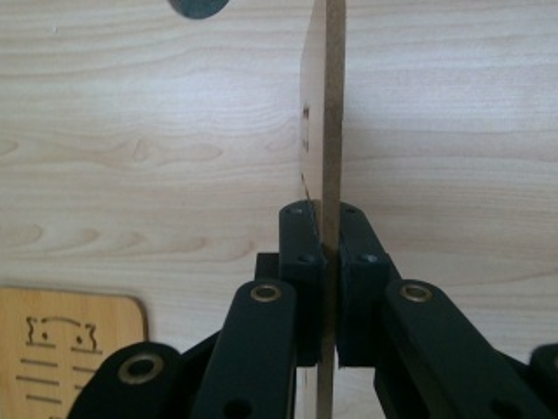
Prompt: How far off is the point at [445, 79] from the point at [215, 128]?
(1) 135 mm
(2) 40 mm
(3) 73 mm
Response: (1)

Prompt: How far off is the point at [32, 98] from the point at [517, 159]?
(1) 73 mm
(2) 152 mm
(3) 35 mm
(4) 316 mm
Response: (4)

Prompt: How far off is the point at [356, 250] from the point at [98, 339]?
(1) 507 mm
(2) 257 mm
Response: (2)

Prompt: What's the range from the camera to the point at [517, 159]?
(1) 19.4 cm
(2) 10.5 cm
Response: (1)

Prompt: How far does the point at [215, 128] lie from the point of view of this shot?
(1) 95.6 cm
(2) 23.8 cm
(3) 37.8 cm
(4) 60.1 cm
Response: (2)

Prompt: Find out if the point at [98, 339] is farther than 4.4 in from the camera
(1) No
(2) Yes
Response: (2)

